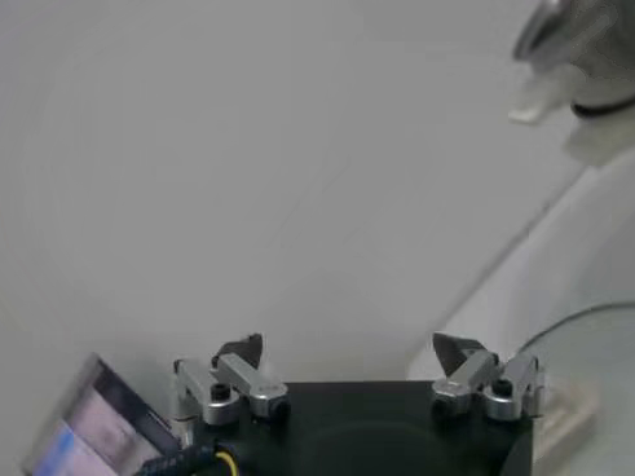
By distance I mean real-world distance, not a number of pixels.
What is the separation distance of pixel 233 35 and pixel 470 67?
13.67 inches

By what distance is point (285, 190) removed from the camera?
2.266 ft

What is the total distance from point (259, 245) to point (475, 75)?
422 millimetres

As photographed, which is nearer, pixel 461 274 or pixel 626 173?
pixel 626 173

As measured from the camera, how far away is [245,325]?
2.537ft

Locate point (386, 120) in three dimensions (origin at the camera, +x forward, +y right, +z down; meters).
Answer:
(0.633, 0.102, -0.174)

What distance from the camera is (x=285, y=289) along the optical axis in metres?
0.739

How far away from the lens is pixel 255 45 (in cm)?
63.2

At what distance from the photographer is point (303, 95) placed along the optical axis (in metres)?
0.643

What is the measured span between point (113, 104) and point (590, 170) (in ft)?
2.417

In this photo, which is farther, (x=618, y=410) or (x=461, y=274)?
(x=461, y=274)

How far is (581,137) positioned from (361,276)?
42.0cm

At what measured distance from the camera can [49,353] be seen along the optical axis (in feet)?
2.854

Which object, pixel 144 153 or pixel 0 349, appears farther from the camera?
pixel 0 349

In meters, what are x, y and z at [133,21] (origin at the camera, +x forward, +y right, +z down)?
(0.657, -0.282, -0.333)

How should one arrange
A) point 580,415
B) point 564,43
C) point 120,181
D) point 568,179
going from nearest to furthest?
point 564,43 < point 580,415 < point 568,179 < point 120,181

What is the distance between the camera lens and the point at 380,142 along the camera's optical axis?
64.3 centimetres

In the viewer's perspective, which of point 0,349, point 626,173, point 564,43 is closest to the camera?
point 564,43

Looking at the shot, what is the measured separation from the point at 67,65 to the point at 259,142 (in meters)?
0.339

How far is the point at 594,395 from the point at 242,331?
586 millimetres

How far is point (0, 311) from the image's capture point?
2.817 feet

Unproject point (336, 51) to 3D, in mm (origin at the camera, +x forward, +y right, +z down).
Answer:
(617, 28, -271)

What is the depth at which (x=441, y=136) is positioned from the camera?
0.625 m
